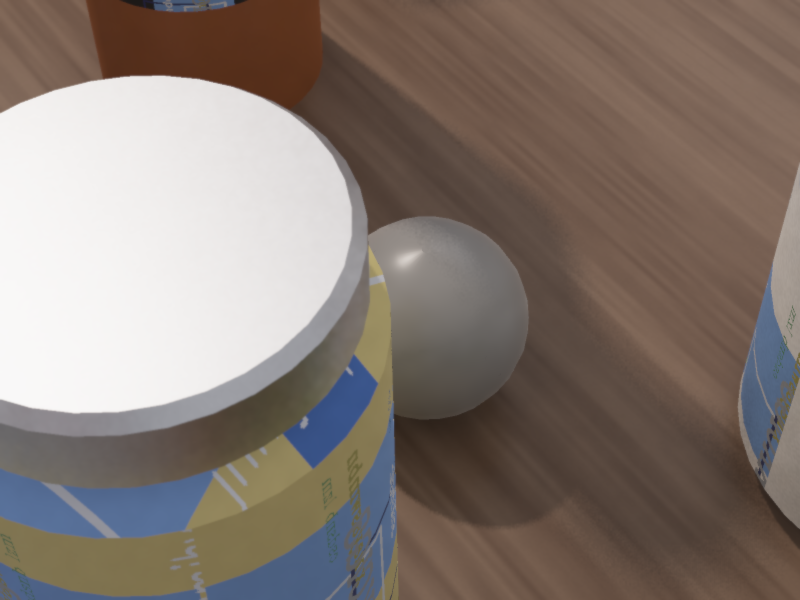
lens-to-spot at (403,538) distance: 29.8 cm
the ball near (449,315) distance from viewpoint: 28.7 cm
closest to lens, the spot at (530,470) or the spot at (75,91): the spot at (75,91)
camera depth of the spot at (240,385): 17.3 cm
the spot at (216,307) depth value: 18.0 cm
spatial distance the ball near (449,315) to the spot at (530,470): 4.3 cm
the spot at (58,72) camera range: 39.4 cm
camera range to the spot at (522,98): 38.5 cm
